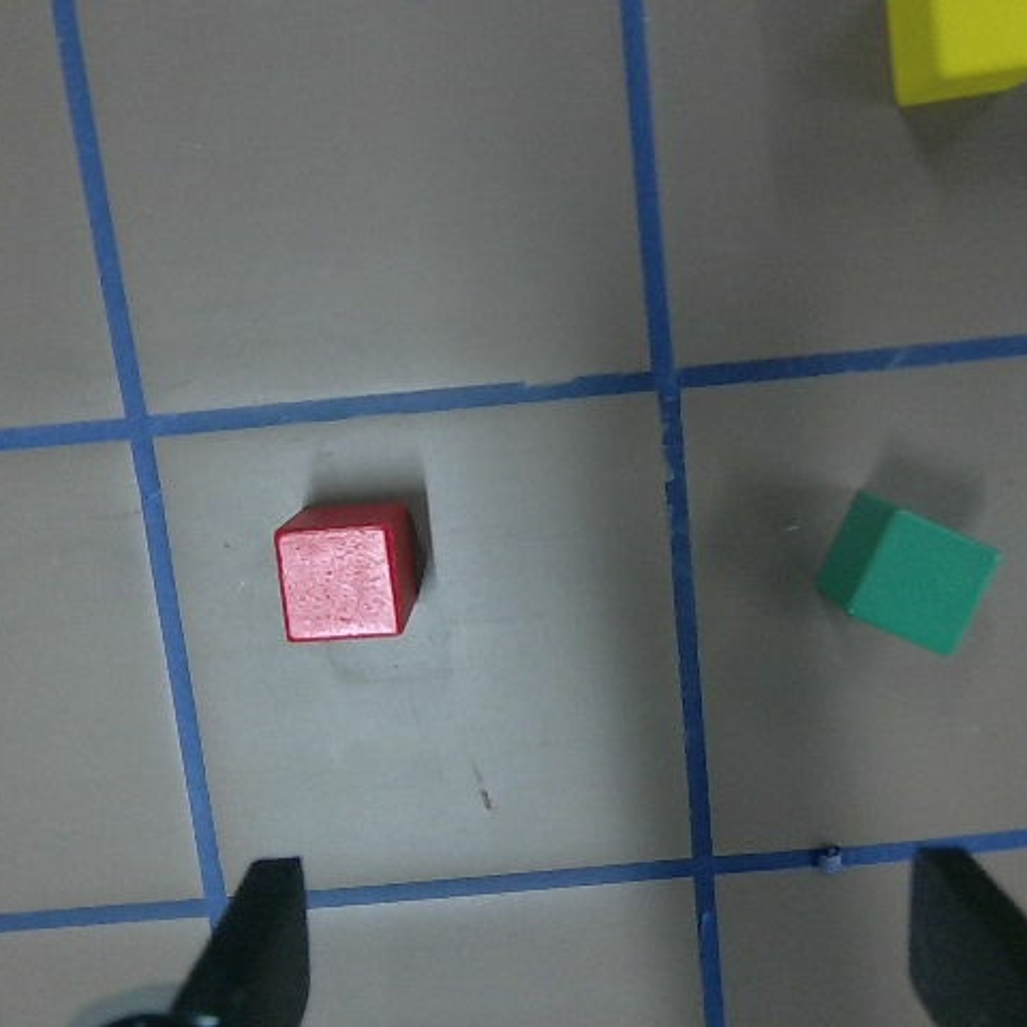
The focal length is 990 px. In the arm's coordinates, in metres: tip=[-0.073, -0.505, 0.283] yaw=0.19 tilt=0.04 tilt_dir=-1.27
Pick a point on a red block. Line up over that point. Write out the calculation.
Red block: at (349, 557)
Spot straight below the gripper: (551, 542)
Error right in the picture ≈ -0.085 m
Error up in the picture ≈ 0.005 m
Picture right, in the arm's axes = (cos(yaw), sin(yaw)) = (cos(0.19), sin(0.19)) = (0.982, 0.189)
Picture up, in the arm's axes = (-sin(yaw), cos(yaw)) = (-0.189, 0.982)
Move = error right × picture right + error up × picture up = -0.085 × (0.982, 0.189) + 0.005 × (-0.189, 0.982) = (-0.084, -0.011) m
Goal = tip + move = (-0.073, -0.505) + (-0.084, -0.011) = (-0.157, -0.516) m
Length of the move = √((-0.084)² + (-0.011)²) = 0.085 m
Lined up before moving (within 0.02 m)? 0.085 ≥ 0.02, so no
